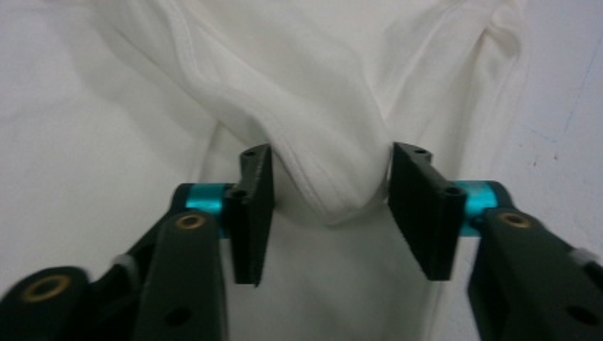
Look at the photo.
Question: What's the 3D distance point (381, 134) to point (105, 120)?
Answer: 102 millimetres

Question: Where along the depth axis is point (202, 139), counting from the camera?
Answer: 117 millimetres

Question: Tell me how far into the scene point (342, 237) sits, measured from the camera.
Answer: 105 millimetres

